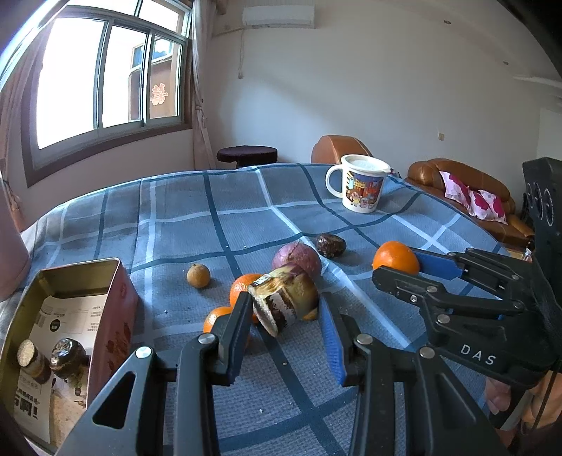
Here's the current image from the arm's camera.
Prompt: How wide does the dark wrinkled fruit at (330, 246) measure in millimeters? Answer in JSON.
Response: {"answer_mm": 39}

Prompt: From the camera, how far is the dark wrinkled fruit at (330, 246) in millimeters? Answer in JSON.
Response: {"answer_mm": 263}

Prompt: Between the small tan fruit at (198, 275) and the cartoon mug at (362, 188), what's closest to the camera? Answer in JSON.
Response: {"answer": "small tan fruit"}

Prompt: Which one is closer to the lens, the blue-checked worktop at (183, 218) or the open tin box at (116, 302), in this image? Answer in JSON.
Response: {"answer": "open tin box"}

